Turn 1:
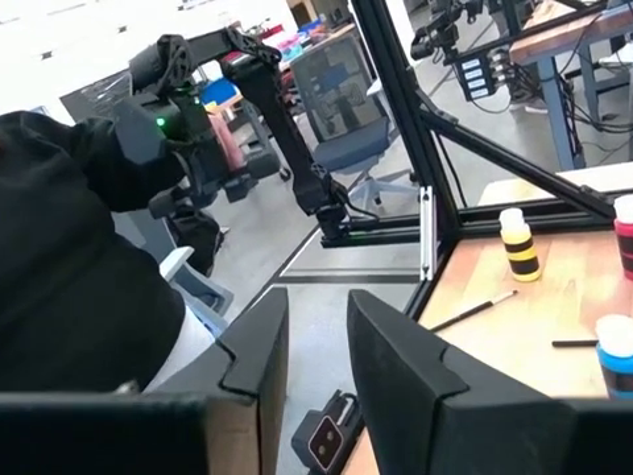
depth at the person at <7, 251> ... 46.5 centimetres
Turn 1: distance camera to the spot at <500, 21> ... 196.7 centimetres
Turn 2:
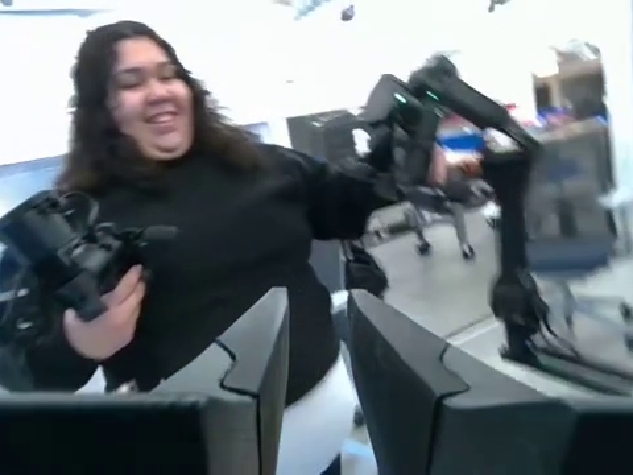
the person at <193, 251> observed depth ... 54.5 centimetres
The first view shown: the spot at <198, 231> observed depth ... 167.3 centimetres
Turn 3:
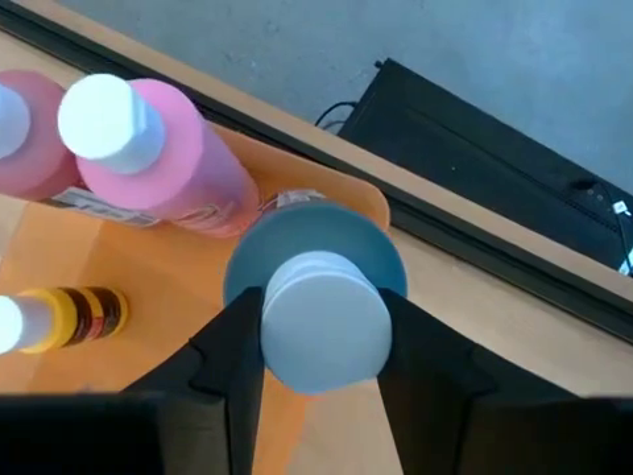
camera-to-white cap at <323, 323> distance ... 8.9 centimetres
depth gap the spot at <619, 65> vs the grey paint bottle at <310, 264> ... 105.9 centimetres
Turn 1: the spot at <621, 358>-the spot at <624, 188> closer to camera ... the spot at <621, 358>
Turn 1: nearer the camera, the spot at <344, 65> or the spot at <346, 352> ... the spot at <346, 352>
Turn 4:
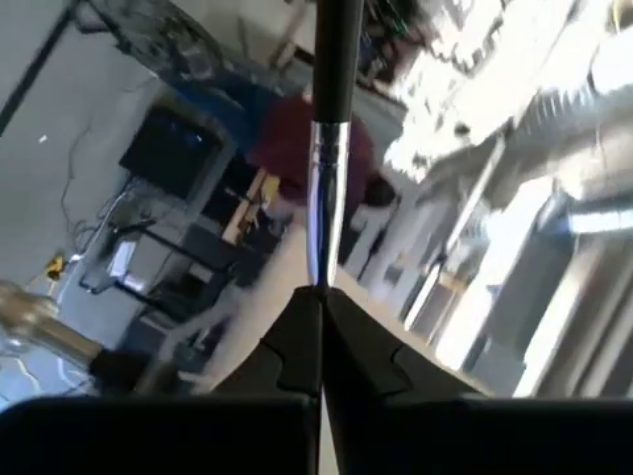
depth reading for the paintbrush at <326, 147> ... 8.3 centimetres
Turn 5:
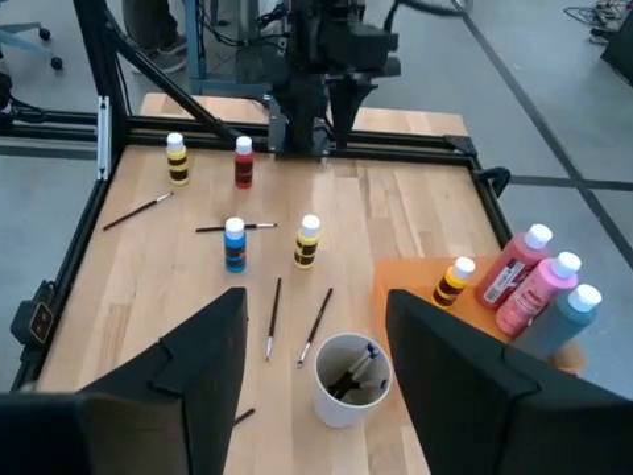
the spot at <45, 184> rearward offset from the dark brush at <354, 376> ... 129.1 centimetres
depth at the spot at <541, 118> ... 278.5 centimetres
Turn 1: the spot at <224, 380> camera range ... 6.1 centimetres
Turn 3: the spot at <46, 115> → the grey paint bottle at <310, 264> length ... 12.5 centimetres
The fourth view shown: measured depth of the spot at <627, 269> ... 254.4 centimetres
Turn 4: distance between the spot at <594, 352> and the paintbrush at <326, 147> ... 288.8 centimetres
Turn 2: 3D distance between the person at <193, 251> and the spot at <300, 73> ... 424.8 centimetres
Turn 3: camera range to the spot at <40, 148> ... 15.0 centimetres
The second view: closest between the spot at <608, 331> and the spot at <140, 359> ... the spot at <140, 359>
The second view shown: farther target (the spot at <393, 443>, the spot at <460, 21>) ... the spot at <460, 21>
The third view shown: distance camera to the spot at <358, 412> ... 27.4 centimetres
